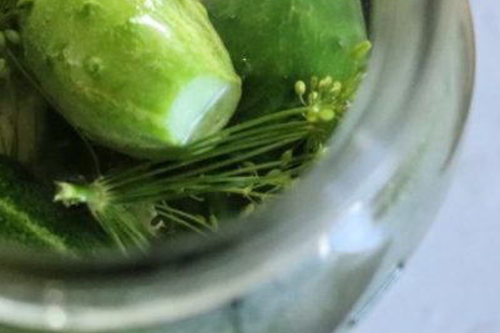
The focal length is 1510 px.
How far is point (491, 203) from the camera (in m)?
0.36
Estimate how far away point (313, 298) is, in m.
0.25
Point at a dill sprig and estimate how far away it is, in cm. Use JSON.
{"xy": [216, 167], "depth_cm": 24.8}
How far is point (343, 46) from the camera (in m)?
0.26
